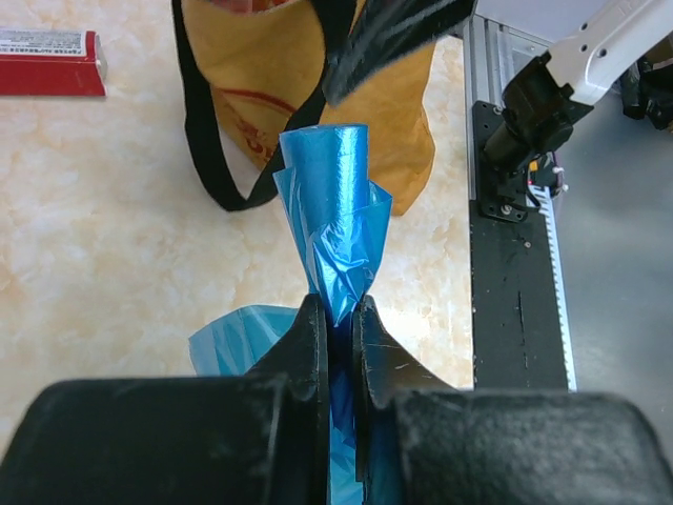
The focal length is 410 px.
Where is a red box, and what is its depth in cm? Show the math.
Pixel: (43, 62)
Edges: (52, 94), (53, 30)
Size in pixels = sqrt((53 - 52)^2 + (94 - 30)^2) = 64 px
Actual size: about 6.1 cm
Distance = focal length * actual size / size in pixels = 410 * 6.1 / 64 = 39.1 cm
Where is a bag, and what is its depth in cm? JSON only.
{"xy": [253, 65], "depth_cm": 29.7}
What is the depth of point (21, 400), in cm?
32.1
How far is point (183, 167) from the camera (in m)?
0.443
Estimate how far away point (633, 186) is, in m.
0.634
